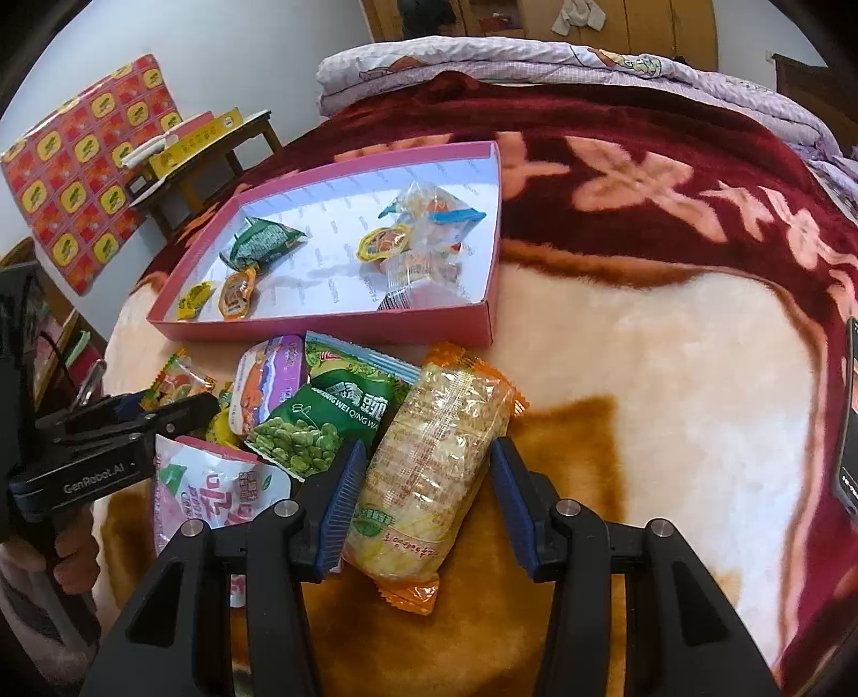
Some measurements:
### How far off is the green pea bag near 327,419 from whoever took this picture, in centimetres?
12.3 cm

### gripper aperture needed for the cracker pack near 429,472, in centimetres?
3.9 cm

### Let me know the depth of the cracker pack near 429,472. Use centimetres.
10.7 cm

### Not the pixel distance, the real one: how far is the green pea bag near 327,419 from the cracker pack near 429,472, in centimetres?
4.5 cm

